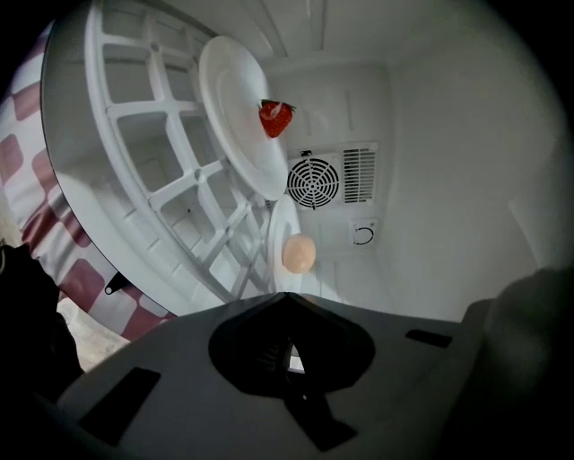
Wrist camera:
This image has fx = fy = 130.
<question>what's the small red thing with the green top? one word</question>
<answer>Strawberry</answer>
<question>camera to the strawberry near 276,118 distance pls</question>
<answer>Around 11 cm.</answer>
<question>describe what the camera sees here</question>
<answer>A wrist camera view into a white fridge-like compartment turned sideways, with a strawberry and an egg-like object on white plates by a white grid rack, a round fan grille on the back wall, and a red and white checkered cloth outside.</answer>
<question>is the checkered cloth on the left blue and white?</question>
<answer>No, the checkered cloth is dark red or pinkish and white.</answer>
